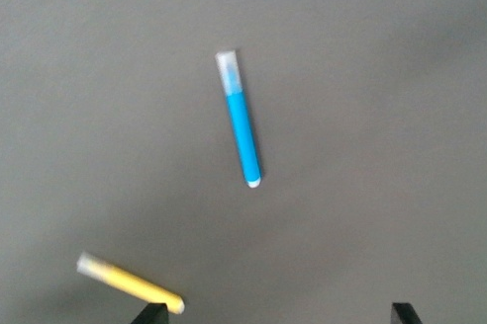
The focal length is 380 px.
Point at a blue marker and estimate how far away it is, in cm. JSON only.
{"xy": [228, 62], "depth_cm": 32.7}
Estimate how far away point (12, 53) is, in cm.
31.0
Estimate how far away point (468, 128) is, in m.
0.38
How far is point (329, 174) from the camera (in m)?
0.40
